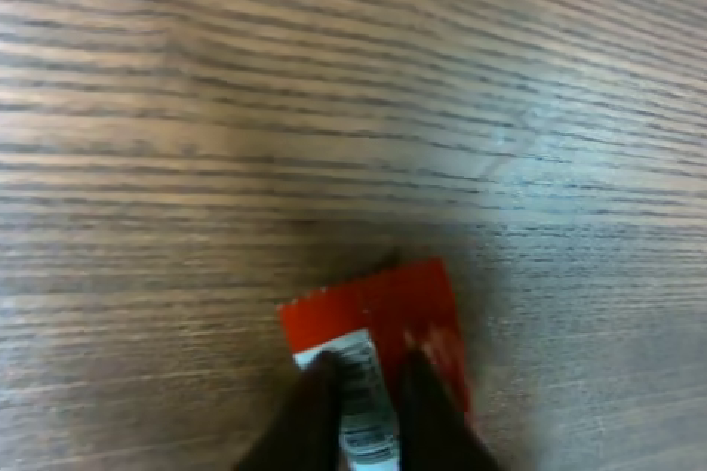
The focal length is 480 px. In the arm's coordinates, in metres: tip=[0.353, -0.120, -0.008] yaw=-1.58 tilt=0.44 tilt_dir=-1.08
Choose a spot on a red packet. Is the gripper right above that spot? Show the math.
Red packet: pixel (384, 314)
Going straight down, the gripper lands at: (365, 375)
Gap right in the image ≈ 0.003 m
Gap up in the image ≈ 0.014 m
Image right, in the arm's axes = (cos(yaw), sin(yaw)) = (cos(-1.58), sin(-1.58)) = (-0.009, -1.000)
Image up, in the arm's axes = (-sin(yaw), cos(yaw)) = (1.000, -0.009)
Move = gap right × image right + gap up × image up = 0.003 × (-0.009, -1.000) + 0.014 × (1.000, -0.009) = (0.014, -0.003) m
Target = tip + move = (0.353, -0.120) + (0.014, -0.003) = (0.367, -0.123) m
Length of the move = √(0.014² + (-0.003)²) = 0.014 m
Lined up (within 0.02 m)? 0.014 < 0.02, so yes
